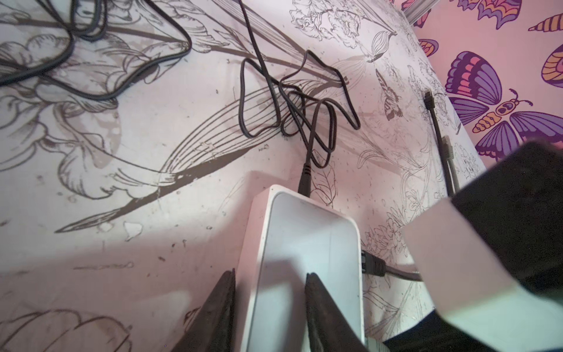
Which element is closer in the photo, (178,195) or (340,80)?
(178,195)

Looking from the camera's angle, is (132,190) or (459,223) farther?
(132,190)

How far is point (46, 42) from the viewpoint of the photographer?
0.305ft

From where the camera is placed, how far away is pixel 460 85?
0.527 metres

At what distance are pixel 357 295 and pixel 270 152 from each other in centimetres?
9.6

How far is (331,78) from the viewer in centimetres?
22.2

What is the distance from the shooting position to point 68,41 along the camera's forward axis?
97 mm

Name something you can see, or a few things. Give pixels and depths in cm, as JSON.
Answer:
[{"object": "white switch", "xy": [307, 231], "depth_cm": 10.4}]

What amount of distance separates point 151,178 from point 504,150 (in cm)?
73.5

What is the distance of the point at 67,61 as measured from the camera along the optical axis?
95mm

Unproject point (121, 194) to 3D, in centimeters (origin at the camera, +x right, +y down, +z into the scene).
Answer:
(-6.7, 1.0, 9.0)

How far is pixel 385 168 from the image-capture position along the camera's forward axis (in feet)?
0.727

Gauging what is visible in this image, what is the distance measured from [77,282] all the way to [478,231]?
0.435 feet

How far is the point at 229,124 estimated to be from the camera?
5.18 inches

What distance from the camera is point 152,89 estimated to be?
112 millimetres

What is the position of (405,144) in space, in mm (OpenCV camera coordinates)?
(187, -35, 272)

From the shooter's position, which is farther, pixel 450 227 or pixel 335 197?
pixel 335 197

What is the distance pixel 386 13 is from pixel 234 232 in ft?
1.926
